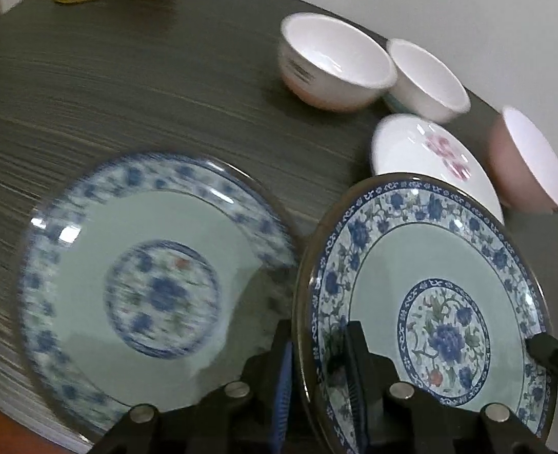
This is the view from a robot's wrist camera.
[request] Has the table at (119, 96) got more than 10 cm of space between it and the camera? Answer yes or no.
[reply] Yes.
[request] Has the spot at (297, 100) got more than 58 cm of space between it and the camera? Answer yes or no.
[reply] No.
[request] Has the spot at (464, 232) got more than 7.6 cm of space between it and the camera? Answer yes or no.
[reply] Yes.
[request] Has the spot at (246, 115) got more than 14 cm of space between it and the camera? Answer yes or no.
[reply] Yes.
